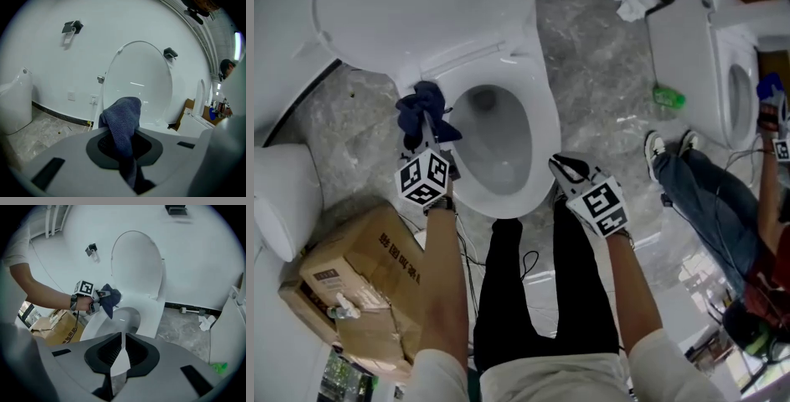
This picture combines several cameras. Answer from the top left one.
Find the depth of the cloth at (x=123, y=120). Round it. 0.08 m
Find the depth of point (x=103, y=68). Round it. 0.47 m
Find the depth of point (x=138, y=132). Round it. 0.08 m
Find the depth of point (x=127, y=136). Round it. 0.08 m
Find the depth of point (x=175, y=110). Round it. 0.81 m
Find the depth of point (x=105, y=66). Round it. 0.47 m
